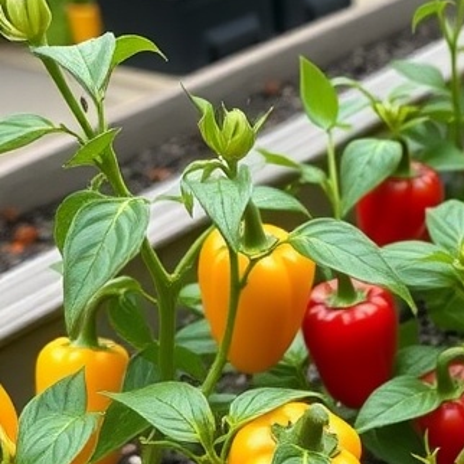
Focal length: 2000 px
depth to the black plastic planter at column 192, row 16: 3.60 m
